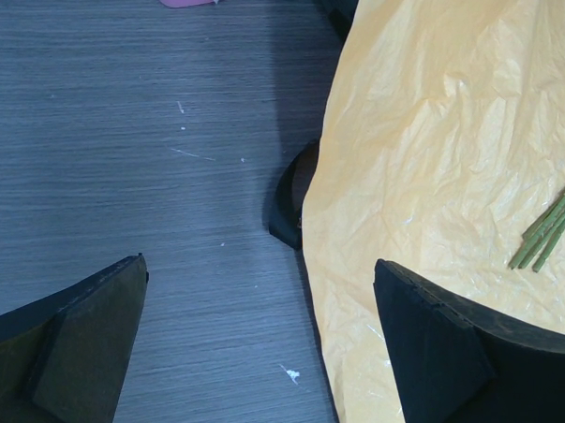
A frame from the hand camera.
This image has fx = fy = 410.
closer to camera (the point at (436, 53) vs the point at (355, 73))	The point at (355, 73)
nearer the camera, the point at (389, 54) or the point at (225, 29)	The point at (389, 54)
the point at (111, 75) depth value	324 mm
